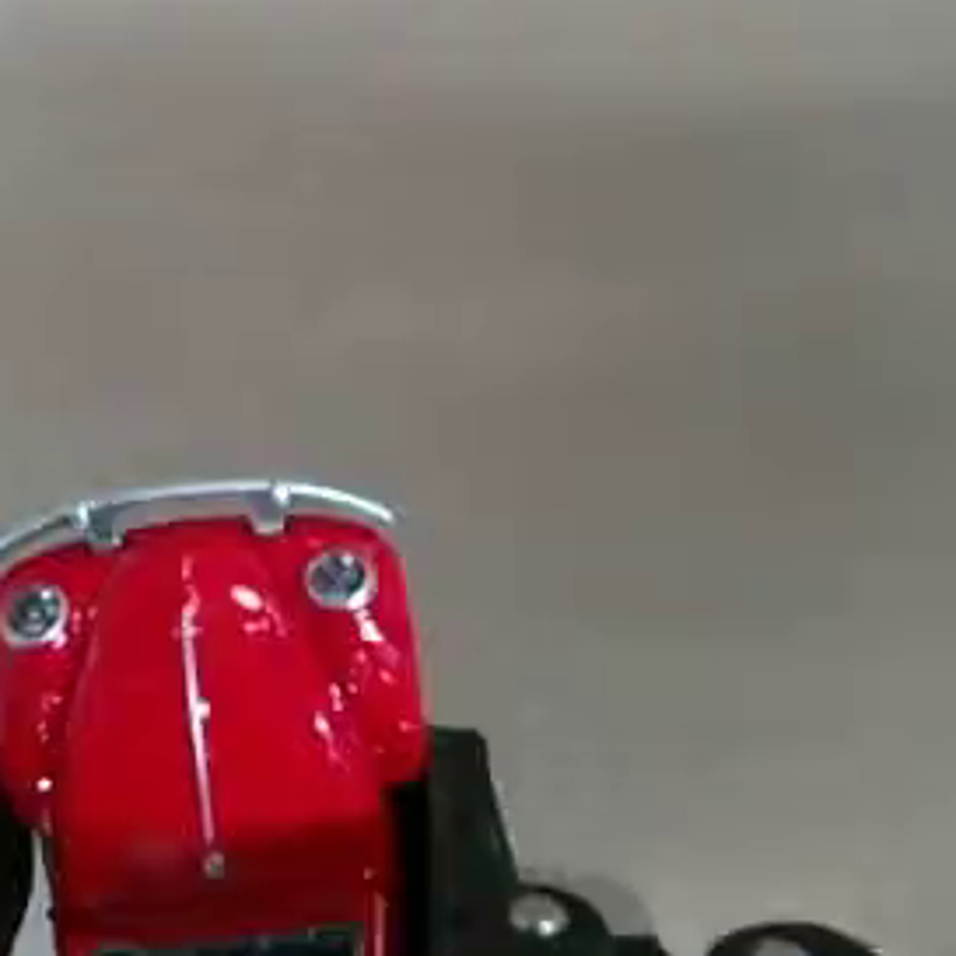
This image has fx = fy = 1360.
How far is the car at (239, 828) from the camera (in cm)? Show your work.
Real span ≈ 3.6 cm
Endpoints: (33, 828), (407, 828)
Apparent span = 407 - 33 = 374 px
Depth = focal length × real span / apparent span = 1360 × 3.6 / 374 = 13.1 cm
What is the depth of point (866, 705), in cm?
33.0
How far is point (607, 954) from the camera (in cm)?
10.3
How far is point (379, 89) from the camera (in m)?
0.272
